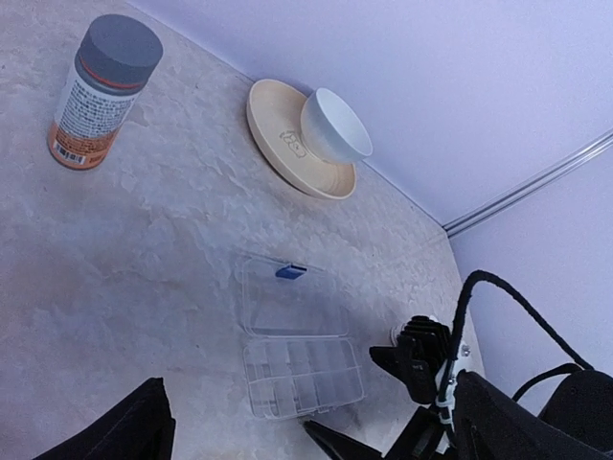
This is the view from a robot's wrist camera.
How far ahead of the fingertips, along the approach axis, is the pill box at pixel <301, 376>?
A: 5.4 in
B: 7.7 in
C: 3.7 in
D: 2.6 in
A
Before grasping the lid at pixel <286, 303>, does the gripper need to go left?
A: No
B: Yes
B
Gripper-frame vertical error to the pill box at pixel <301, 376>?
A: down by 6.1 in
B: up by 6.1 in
A
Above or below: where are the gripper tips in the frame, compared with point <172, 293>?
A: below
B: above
A
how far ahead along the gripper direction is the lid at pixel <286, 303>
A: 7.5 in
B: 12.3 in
A
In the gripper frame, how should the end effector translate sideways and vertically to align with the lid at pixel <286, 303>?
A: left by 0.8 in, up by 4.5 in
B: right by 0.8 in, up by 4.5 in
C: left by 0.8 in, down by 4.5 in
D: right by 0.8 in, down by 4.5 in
C
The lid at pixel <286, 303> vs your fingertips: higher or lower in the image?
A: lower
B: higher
B
